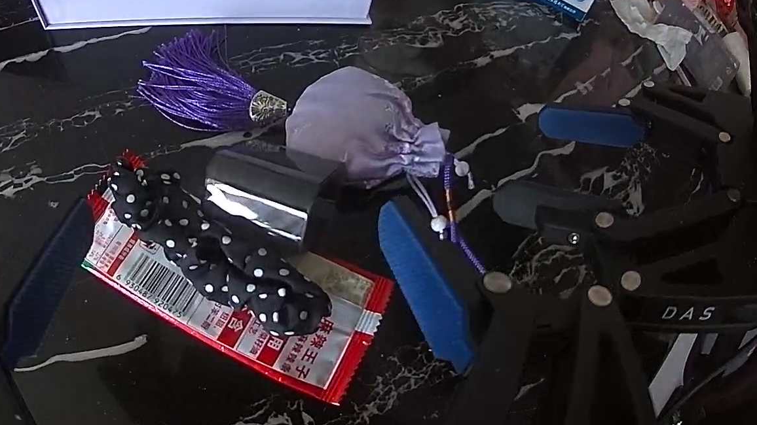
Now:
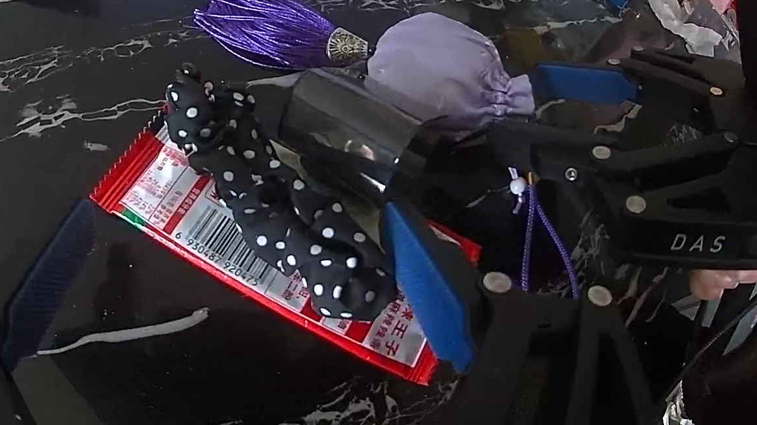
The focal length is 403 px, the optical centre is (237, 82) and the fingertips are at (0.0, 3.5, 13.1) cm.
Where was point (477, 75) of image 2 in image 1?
[381, 129]
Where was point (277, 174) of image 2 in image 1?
[208, 234]
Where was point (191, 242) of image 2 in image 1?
[128, 282]
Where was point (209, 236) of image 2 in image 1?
[143, 277]
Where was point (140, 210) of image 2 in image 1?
[89, 257]
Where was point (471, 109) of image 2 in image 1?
[375, 162]
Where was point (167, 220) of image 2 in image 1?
[110, 265]
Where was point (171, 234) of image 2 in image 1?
[113, 276]
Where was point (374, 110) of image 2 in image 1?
[276, 177]
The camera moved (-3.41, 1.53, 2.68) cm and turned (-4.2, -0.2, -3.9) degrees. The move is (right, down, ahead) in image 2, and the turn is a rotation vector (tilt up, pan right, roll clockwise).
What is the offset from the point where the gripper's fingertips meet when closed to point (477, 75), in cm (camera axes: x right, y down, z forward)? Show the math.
Same point in image 1: (381, 129)
Lens distortion: too large to triangulate
Estimated depth ~ 14.0 cm
Right of the camera ~ 9.6 cm
Down from the camera ~ -0.3 cm
From the fingertips = (right, down, depth) - fingertips = (9.6, -0.3, 14.0) - (0.0, 3.5, 13.1) = (9.6, -3.8, 0.9) cm
Is that point where the fingertips would close? no
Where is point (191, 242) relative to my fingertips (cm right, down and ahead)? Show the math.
Same point in image 1: (128, 282)
Lens distortion: too large to triangulate
Estimated depth ~ 12.5 cm
Right of the camera ~ -1.5 cm
Down from the camera ~ 5.3 cm
From the fingertips = (right, down, depth) - fingertips = (-1.5, 5.3, 12.5) - (0.0, 3.5, 13.1) = (-1.5, 1.8, -0.6) cm
Is that point where the fingertips would close? maybe
